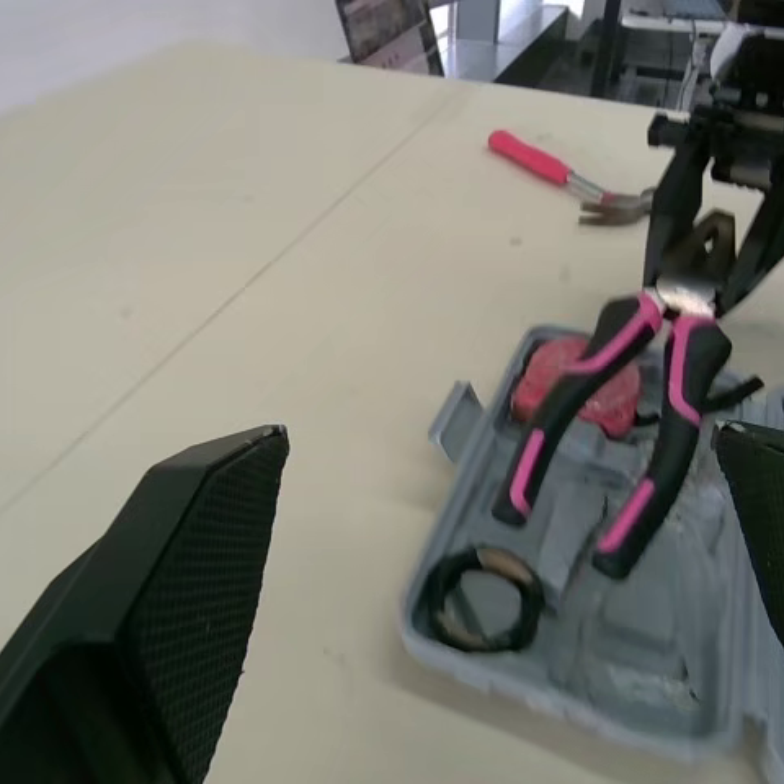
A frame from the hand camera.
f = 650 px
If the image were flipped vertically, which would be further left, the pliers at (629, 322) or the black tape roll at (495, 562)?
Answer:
the black tape roll
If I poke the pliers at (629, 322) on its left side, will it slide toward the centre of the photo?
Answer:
no
